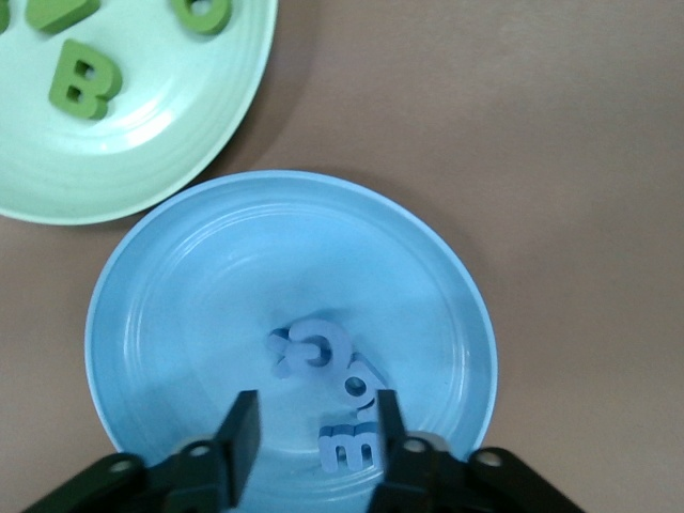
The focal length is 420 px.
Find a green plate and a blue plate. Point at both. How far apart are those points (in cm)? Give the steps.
Green plate: pixel (161, 139), depth ≈ 18.8 cm
Blue plate: pixel (214, 310), depth ≈ 21.2 cm
Offset across the image ≈ 8.3 cm
Depth offset = 21.2 - 18.8 = 2.4 cm
Straight-line distance = √(offset across the image² + depth offset²) = √(8.3² + 2.4²) = 8.6 cm
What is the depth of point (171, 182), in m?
0.172
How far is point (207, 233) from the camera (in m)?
0.197
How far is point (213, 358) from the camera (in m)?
0.219
